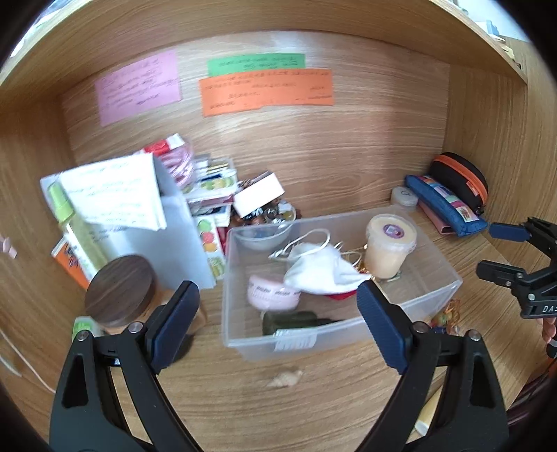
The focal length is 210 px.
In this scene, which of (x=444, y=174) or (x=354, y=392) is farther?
(x=444, y=174)

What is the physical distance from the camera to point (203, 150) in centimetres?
31.1

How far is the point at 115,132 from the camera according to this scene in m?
0.246

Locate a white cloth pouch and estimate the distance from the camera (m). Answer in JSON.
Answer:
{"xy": [324, 271], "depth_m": 0.213}

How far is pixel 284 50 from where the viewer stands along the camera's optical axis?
0.241 m

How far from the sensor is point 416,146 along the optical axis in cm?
38.4

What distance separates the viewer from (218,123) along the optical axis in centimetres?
29.2

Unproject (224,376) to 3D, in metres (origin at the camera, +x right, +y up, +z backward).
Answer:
(-0.060, -0.169, -0.189)

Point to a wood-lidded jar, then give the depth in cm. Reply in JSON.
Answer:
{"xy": [120, 290], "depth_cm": 15.1}

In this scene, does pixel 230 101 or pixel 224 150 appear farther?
pixel 224 150

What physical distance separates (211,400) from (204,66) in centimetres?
42.4

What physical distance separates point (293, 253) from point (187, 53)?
1.036 feet

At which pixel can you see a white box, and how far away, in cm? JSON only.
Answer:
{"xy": [258, 193], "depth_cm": 29.7}

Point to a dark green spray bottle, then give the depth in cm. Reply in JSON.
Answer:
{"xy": [291, 322], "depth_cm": 19.8}

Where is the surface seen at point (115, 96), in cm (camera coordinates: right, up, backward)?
(-25.2, 19.9, -21.2)

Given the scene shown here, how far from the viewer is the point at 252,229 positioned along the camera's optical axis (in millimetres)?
286

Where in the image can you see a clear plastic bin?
(411, 304)

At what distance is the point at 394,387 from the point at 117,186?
13.62 inches

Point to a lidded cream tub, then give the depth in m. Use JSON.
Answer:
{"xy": [390, 249], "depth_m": 0.219}

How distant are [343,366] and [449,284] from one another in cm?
15.5

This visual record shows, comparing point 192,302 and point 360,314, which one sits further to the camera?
point 360,314

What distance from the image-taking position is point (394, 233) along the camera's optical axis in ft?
0.769

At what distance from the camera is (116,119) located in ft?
0.766
